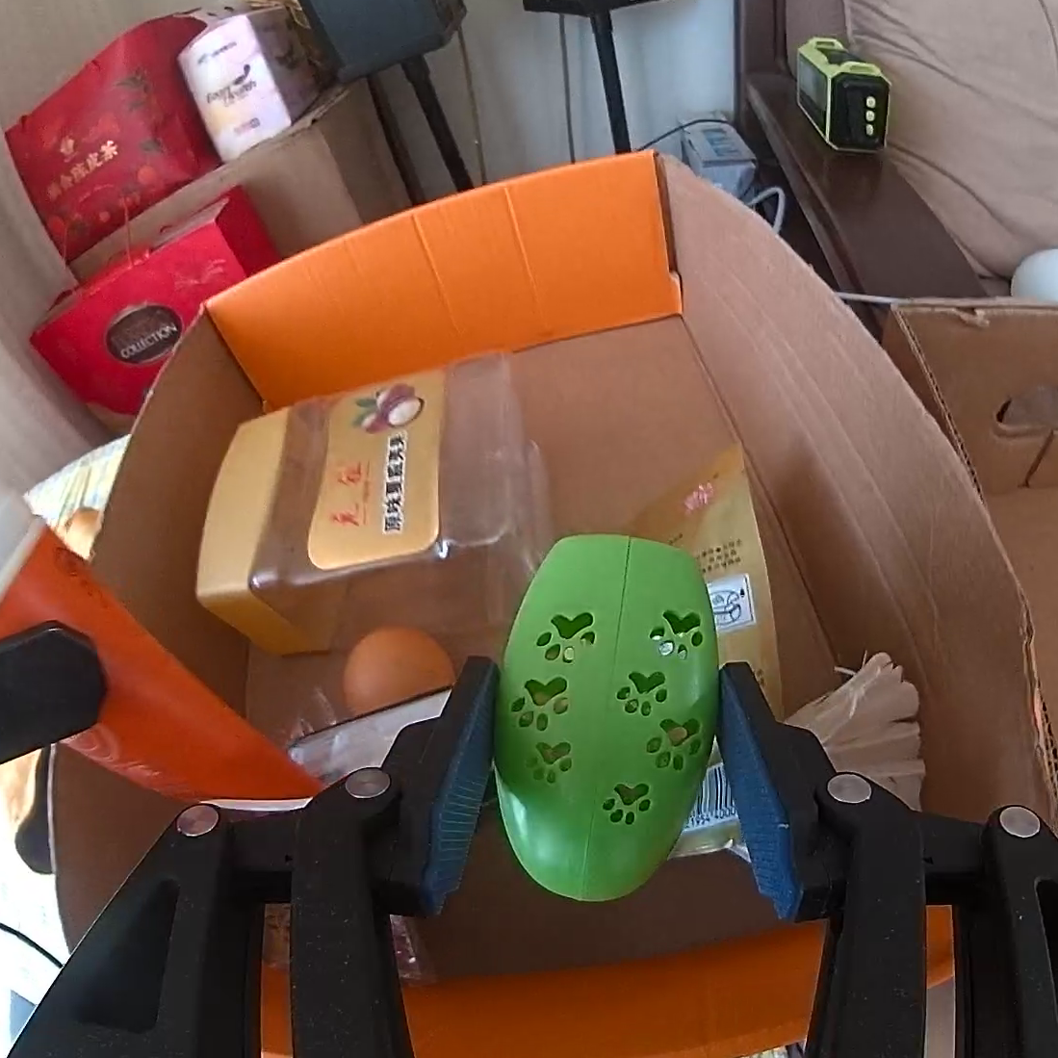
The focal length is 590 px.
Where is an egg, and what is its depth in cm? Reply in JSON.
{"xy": [399, 663], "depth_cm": 17.6}
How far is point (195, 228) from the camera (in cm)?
40.7
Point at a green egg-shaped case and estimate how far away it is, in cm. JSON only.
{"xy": [607, 689], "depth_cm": 10.2}
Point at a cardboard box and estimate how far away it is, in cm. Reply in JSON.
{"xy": [329, 177], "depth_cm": 49.2}
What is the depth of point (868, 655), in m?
0.170
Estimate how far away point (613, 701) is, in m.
0.101
